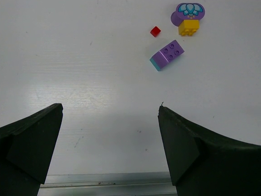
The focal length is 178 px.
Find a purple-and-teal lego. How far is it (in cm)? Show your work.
Pixel: (167, 55)
Endpoints: (154, 65), (179, 45)
Apparent size = sqrt((179 - 154)**2 + (65 - 45)**2) = 32 px
Real size ~ 6.3 cm
Distance = focal length * real size / apparent size = 178 * 6.3 / 32 = 35.0 cm
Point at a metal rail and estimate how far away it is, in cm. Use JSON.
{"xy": [108, 178], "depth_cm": 35.5}
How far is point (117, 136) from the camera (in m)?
0.36
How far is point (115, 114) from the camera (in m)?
0.37
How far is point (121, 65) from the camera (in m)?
0.38
